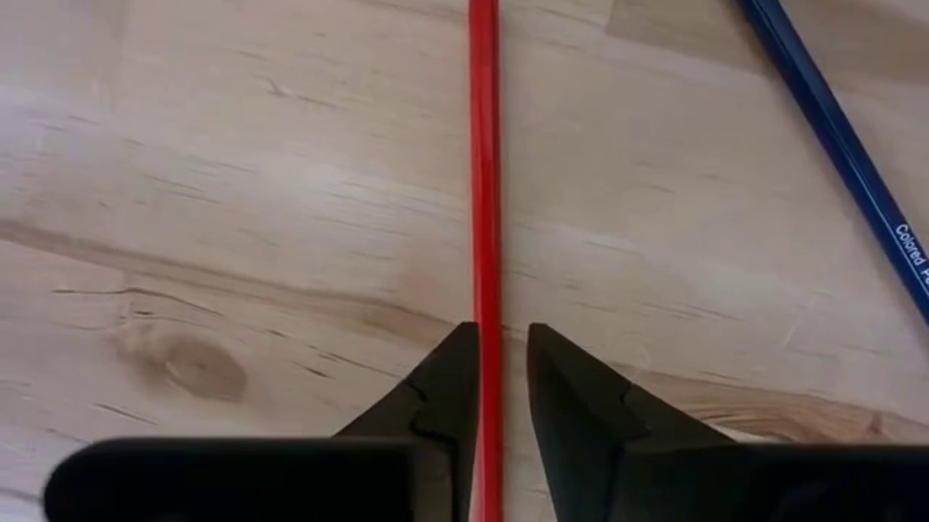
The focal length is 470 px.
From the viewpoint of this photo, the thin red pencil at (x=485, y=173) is 12.3 centimetres away.
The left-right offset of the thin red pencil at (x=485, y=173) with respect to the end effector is 0.6 centimetres to the left.
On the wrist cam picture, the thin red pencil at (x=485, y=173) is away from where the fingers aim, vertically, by 3.6 centimetres up.
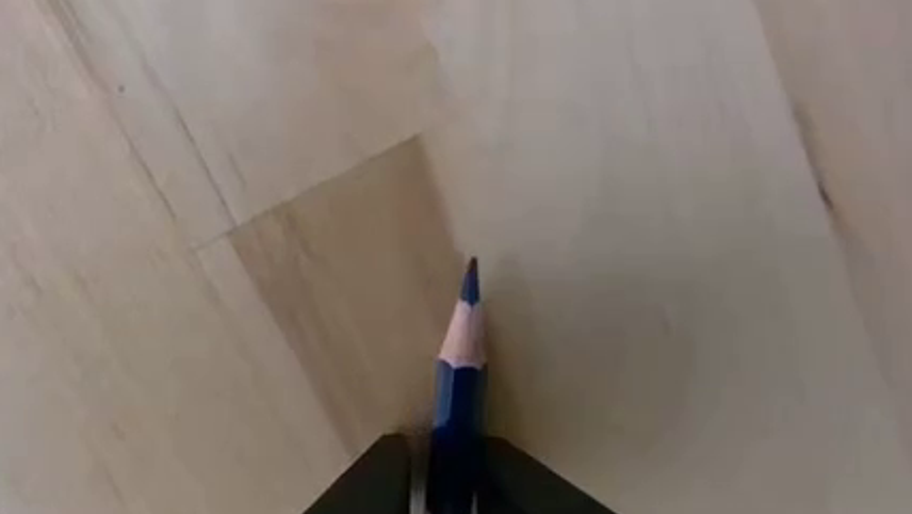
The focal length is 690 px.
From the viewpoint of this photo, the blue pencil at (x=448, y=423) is 9.8 centimetres away.
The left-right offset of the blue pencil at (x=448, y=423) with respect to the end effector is 0.2 centimetres to the left.
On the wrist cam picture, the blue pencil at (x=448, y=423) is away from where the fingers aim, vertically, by 1.2 centimetres up.
